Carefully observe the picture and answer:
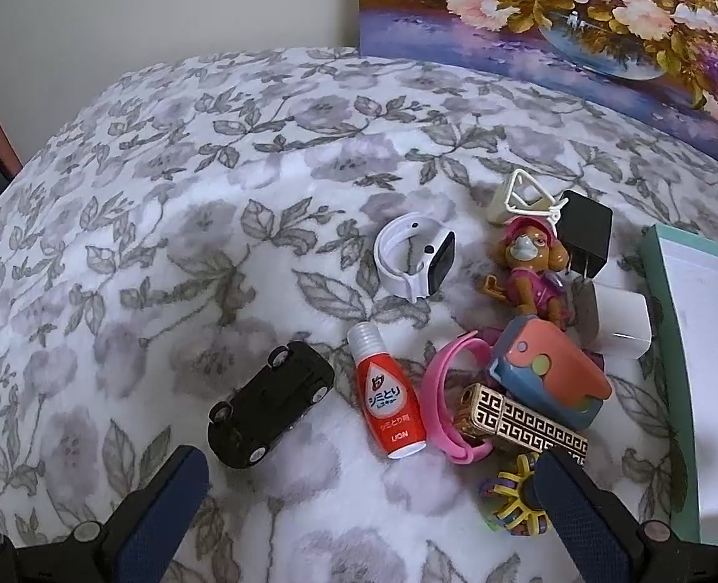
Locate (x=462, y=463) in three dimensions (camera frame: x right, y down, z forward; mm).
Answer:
(51, 82, 170)

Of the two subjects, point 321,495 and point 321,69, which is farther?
point 321,69

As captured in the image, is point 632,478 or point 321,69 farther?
point 321,69

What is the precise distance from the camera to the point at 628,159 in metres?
0.319

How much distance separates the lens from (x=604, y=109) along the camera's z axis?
0.378 m

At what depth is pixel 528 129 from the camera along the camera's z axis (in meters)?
0.339

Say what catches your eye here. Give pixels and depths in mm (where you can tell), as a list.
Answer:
- gold patterned box (522, 424): 161 mm
- white charger (620, 319): 193 mm
- white smartwatch (416, 257)
- black charger (585, 234): 230 mm
- black toy car (270, 405): 179 mm
- pink band (450, 404)

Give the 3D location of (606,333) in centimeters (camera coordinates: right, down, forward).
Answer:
(14.3, 2.0, 19.0)

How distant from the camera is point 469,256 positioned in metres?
0.255

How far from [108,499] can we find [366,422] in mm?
170

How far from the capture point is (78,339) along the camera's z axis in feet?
0.786

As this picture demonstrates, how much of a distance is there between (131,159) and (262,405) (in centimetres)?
35.5

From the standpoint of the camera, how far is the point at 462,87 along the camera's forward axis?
1.286ft

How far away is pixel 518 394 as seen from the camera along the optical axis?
0.575 feet

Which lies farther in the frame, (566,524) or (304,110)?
(304,110)

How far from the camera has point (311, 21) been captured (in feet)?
1.555

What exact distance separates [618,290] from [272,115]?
36.0 centimetres

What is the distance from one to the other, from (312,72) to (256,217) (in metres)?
0.270
